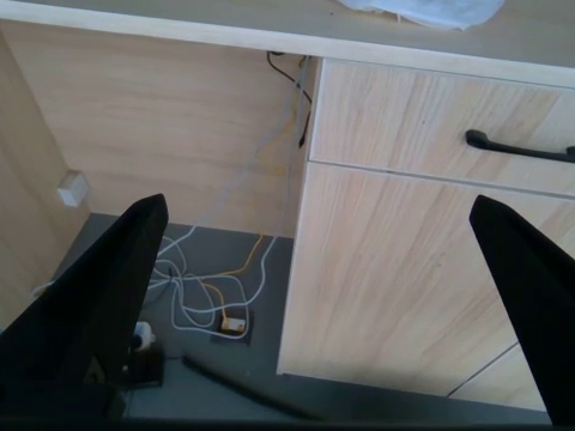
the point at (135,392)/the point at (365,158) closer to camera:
The point at (365,158)
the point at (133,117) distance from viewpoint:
106.9 cm
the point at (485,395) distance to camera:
99.7 cm
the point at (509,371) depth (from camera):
86.7 cm
